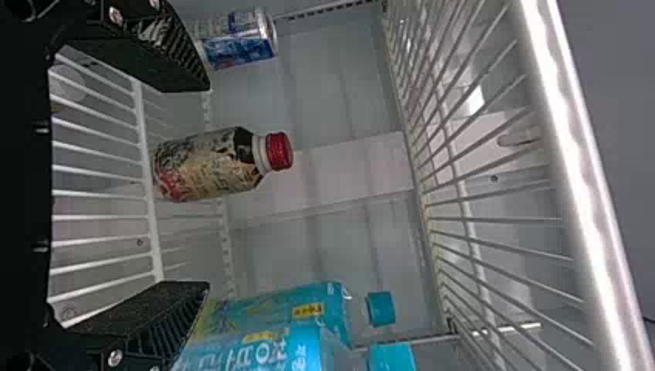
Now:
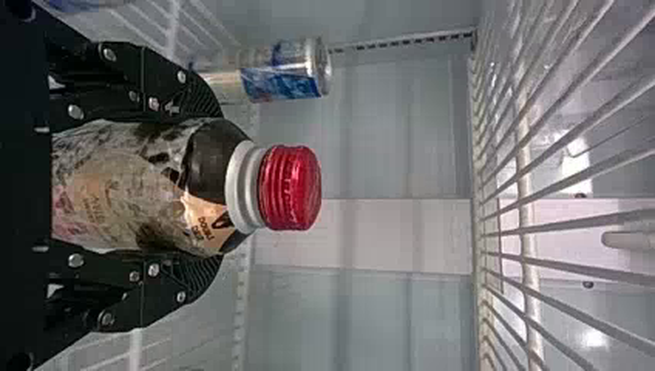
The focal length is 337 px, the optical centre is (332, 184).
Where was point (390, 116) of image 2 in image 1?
[326, 73]
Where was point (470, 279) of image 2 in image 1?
[412, 191]
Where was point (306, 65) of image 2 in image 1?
[260, 30]
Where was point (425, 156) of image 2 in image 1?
[361, 102]
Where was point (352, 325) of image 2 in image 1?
[327, 251]
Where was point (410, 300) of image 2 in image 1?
[369, 220]
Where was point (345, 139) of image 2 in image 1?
[292, 99]
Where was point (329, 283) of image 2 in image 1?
[301, 222]
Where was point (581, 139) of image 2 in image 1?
[474, 71]
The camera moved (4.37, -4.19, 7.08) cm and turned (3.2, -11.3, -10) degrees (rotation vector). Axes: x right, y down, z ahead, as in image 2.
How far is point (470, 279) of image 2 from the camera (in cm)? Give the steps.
In image 1: (412, 191)
Lens distortion: small
Corrected for the turn = (412, 191) rotated by (-3.2, 11.3, 10) degrees = (482, 232)
Shift in y = 232 - 279 = -47 px
Pixels from centre = 232 - 184 = 48 px
Depth = (focal length * move down - pixels from centre * move ahead) / shift = (337 * (-4.19) - 48 * 7.08) / (-47) = (-1412.03 - 339.84) / (-47) = -1751.87 / (-47) = 37.3 cm
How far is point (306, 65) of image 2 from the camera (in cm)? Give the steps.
In image 1: (260, 30)
Lens distortion: small
Corrected for the turn = (260, 30) rotated by (-3.2, 11.3, 10) degrees = (353, 50)
Shift in x = 353 - 306 = 47 px
Pixels from centre = 353 - 332 = 21 px
Depth = (focal length * move right - pixels from centre * move ahead) / shift = (337 * 4.37 - 21 * 7.08) / 47 = (1472.69 - 148.68) / 47 = 1324.01 / 47 = 28.2 cm
